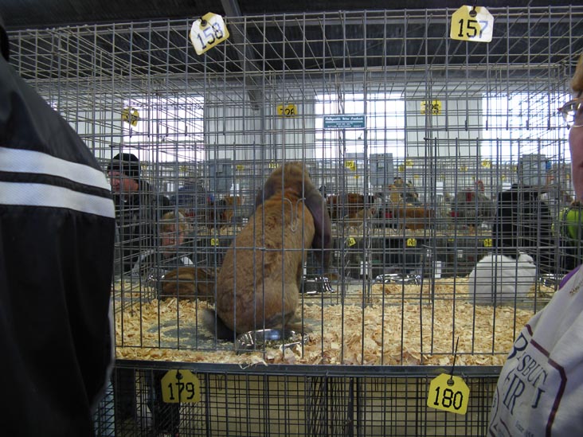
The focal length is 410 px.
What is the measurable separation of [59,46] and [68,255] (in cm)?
212

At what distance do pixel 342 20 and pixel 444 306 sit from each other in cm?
245

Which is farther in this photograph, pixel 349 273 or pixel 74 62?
pixel 349 273

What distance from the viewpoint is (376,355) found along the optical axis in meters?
2.29

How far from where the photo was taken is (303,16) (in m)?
2.20

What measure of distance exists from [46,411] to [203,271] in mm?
3062

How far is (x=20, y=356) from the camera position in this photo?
0.76 metres

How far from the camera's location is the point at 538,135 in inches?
178

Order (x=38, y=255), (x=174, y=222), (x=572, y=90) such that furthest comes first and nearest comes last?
(x=174, y=222) > (x=572, y=90) > (x=38, y=255)

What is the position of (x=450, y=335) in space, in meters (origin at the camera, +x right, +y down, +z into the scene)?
(1.01, 0.75, 2.63)

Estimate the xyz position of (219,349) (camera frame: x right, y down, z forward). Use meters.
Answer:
(-0.43, 0.78, 2.46)

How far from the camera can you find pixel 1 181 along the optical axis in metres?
0.77

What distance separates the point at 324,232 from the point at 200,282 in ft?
3.88

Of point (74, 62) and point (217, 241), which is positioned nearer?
point (74, 62)

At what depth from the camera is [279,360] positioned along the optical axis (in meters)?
2.27

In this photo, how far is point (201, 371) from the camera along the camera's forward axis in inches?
87.6

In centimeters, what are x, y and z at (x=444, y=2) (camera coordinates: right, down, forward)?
(278, -394, 752)

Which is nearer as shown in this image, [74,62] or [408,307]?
[74,62]

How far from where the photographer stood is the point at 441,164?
5.70 metres

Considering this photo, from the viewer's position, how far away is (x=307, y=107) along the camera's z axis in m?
8.98

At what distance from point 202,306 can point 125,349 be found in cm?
107

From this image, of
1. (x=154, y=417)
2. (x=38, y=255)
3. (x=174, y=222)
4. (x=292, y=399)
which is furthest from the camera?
(x=292, y=399)

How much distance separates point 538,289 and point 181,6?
25.3 feet
